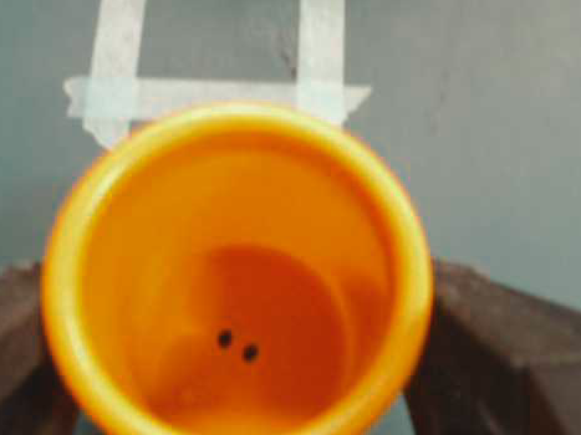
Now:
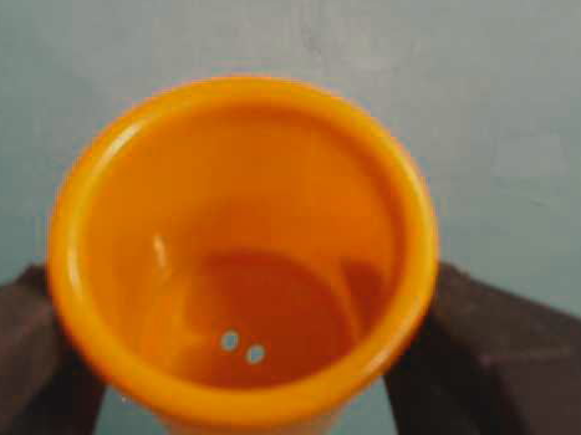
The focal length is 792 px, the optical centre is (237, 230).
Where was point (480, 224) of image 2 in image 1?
out of view
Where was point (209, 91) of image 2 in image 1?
moved
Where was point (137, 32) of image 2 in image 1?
hidden
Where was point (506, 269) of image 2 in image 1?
out of view
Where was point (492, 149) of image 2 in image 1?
out of view
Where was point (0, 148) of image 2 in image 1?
out of view
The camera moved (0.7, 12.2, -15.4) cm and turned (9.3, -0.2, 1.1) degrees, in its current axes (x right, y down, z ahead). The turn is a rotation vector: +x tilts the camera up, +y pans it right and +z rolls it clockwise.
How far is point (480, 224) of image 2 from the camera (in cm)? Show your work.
Match in image 1: out of view, so can't triangulate
Depth by eye ≈ 25.7 cm
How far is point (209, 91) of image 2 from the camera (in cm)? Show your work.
Match in image 1: it moved, so can't triangulate
Depth by eye ≈ 12.4 cm
